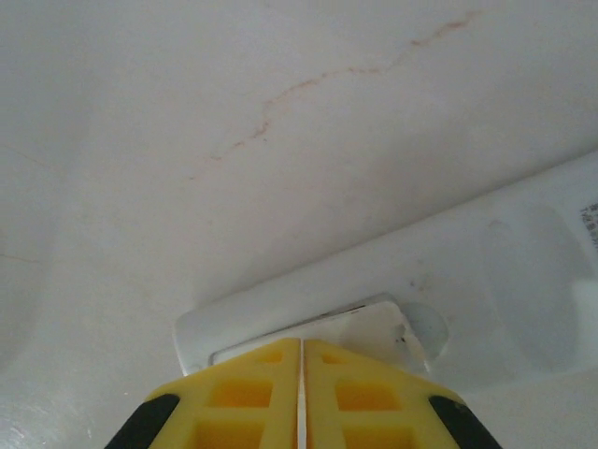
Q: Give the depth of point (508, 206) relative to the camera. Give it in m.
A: Roughly 0.087 meters from the viewpoint.
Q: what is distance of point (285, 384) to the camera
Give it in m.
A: Roughly 0.068 meters.
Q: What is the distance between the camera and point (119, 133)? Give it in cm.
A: Close to 13.5 centimeters.
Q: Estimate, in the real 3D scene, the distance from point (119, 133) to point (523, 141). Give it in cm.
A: roughly 13.3 centimeters
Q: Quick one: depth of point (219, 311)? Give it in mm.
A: Estimated at 116 millimeters.
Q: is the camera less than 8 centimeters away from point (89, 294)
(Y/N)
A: N
